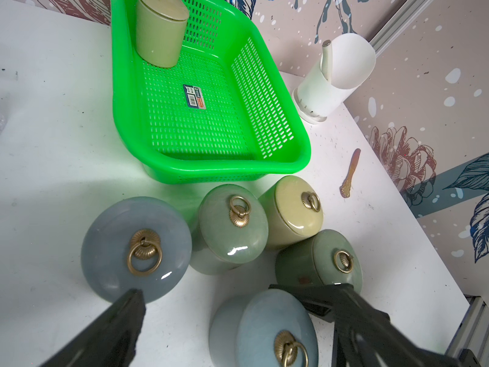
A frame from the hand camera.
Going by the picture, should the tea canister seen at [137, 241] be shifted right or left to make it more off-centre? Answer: Left
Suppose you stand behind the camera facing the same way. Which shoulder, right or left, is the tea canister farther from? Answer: Right
